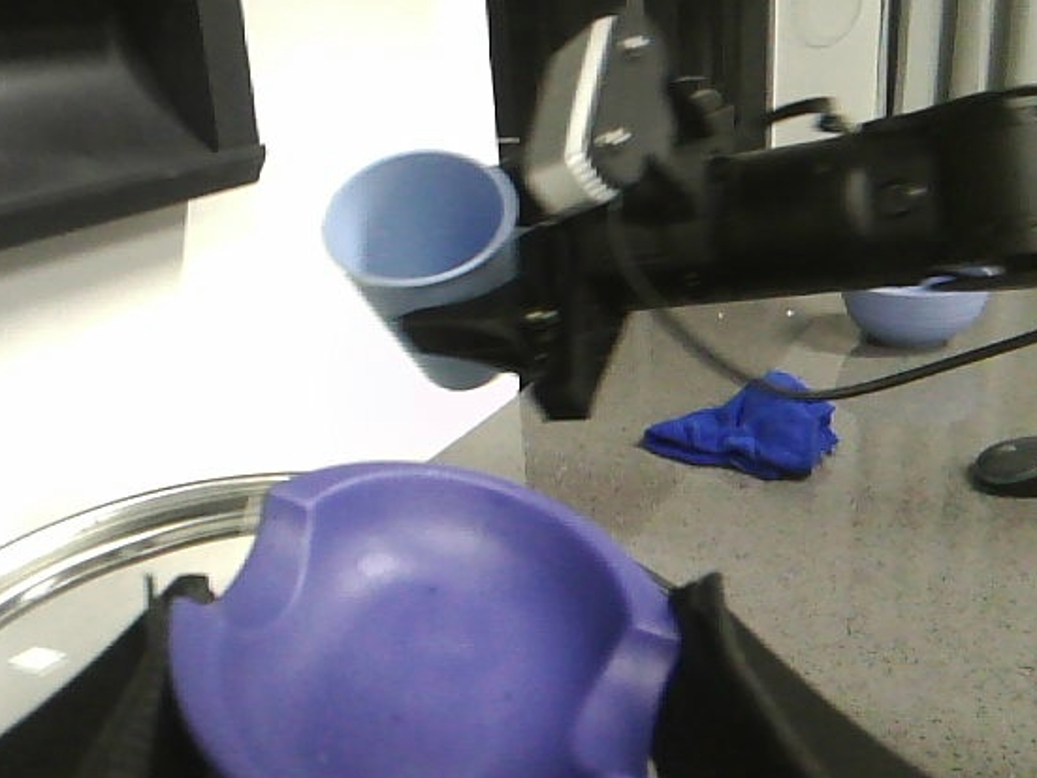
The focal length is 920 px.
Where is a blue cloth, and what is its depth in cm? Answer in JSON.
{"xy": [746, 424], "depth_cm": 82.2}
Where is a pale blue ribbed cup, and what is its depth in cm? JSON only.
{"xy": [416, 234], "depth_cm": 42.7}
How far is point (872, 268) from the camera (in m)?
0.323
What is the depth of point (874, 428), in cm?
84.6
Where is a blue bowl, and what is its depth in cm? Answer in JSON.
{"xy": [919, 309], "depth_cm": 95.8}
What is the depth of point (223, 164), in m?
0.532
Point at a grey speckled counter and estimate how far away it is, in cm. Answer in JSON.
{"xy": [896, 594], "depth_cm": 62.5}
